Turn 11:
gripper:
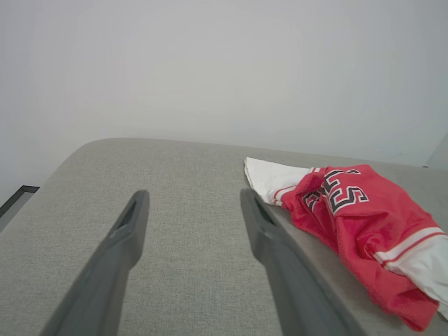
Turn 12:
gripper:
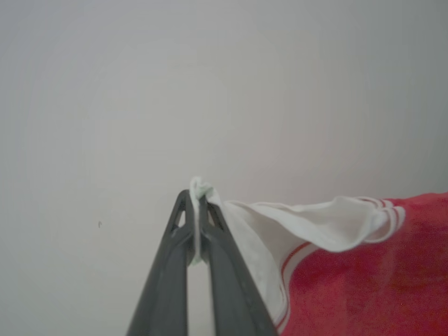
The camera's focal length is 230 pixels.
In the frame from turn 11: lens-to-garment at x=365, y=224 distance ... 27.2 centimetres
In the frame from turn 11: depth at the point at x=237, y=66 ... 57.3 centimetres
